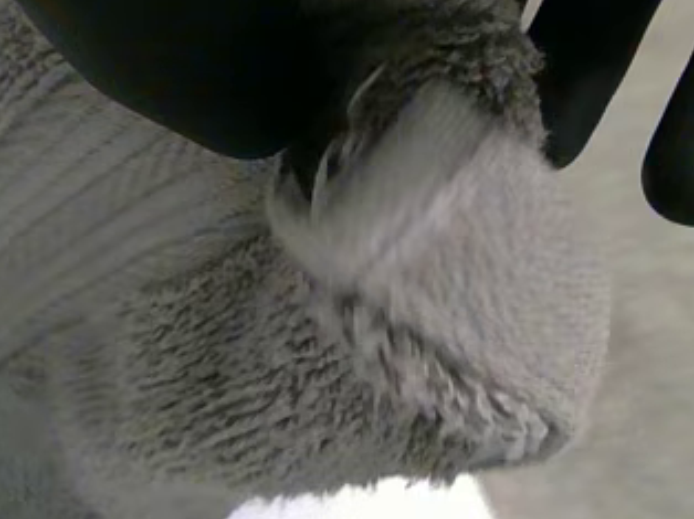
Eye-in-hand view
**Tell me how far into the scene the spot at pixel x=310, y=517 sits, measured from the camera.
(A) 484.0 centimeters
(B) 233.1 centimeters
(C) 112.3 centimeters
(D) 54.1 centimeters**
(D)

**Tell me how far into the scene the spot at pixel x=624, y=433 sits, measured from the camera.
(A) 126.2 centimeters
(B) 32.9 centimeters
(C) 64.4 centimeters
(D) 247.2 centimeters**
(C)

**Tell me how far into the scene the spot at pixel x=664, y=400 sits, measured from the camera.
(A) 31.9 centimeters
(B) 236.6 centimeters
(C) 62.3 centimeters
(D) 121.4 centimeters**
(C)

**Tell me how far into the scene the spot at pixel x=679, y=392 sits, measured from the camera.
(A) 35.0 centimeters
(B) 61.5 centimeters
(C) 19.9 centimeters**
(B)

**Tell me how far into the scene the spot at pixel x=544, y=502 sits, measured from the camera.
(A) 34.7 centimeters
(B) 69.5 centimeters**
(B)

